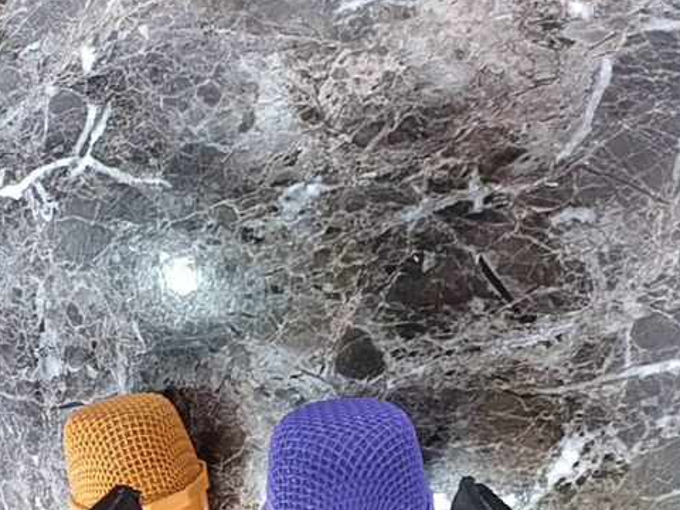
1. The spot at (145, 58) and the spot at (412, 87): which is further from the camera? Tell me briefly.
My answer is the spot at (145, 58).
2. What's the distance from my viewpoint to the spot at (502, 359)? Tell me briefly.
I'd estimate 5.6 inches.
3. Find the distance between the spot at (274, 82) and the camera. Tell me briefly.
That's 6.4 inches.
